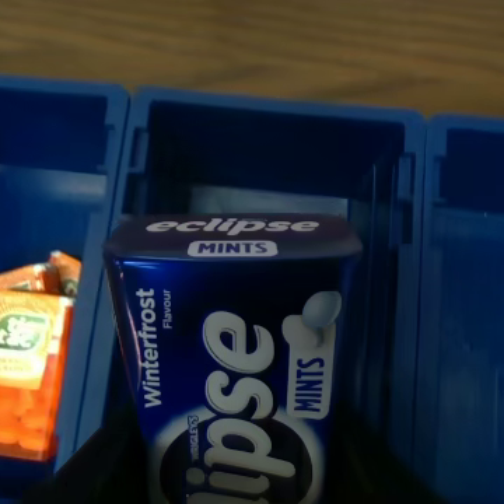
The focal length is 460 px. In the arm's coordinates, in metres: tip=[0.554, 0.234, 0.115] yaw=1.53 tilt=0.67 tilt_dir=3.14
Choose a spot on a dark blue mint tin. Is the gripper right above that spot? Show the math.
Dark blue mint tin: pixel (237, 349)
Spot straight below the gripper: (248, 397)
Gap right in the image: about 0.000 m
Gap up in the image: about 0.011 m
Image right, in the arm's axes = (cos(yaw), sin(yaw)) = (cos(1.53), sin(1.53)) = (0.041, 0.999)
Image up, in the arm's axes = (-sin(yaw), cos(yaw)) = (-0.999, 0.041)
Move = gap right * image right + gap up * image up = 0.000 * (0.041, 0.999) + 0.011 * (-0.999, 0.041) = (-0.011, 0.000) m
New position = tip + move = (0.554, 0.234) + (-0.011, 0.000) = (0.543, 0.234) m
Distance to move = sqrt((-0.011)^2 + 0.000^2) = 0.011 m
Lined up (within 0.02 m)? 0.011 < 0.02, so yes
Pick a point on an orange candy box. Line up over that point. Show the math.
Orange candy box: pixel (11, 371)
Spot straight below the gripper: (248, 397)
Gap right in the image: about -0.090 m
Gap up in the image: about -0.003 m
Image right, in the arm's axes = (cos(yaw), sin(yaw)) = (cos(1.53), sin(1.53)) = (0.041, 0.999)
Image up, in the arm's axes = (-sin(yaw), cos(yaw)) = (-0.999, 0.041)
Move = gap right * image right + gap up * image up = -0.090 * (0.041, 0.999) + (-0.003) * (-0.999, 0.041) = (-0.001, -0.090) m
New position = tip + move = (0.554, 0.234) + (-0.001, -0.090) = (0.553, 0.144) m
Distance to move = sqrt((-0.001)^2 + (-0.090)^2) = 0.090 m
Already lined up (within 0.02 m)? 0.090 >= 0.02, so no
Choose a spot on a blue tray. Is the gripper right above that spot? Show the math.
Blue tray: pixel (416, 133)
Spot straight below the gripper: (248, 397)
Gap right in the image: about 0.053 m
Gap up in the image: about 0.081 m
Image right, in the arm's axes = (cos(yaw), sin(yaw)) = (cos(1.53), sin(1.53)) = (0.041, 0.999)
Image up, in the arm's axes = (-sin(yaw), cos(yaw)) = (-0.999, 0.041)
Move = gap right * image right + gap up * image up = 0.053 * (0.041, 0.999) + 0.081 * (-0.999, 0.041) = (-0.079, 0.056) m
New position = tip + move = (0.554, 0.234) + (-0.079, 0.056) = (0.475, 0.290) m
Distance to move = sqrt((-0.079)^2 + 0.056^2) = 0.097 m
Lined up (within 0.02 m)? 0.097 >= 0.02, so no
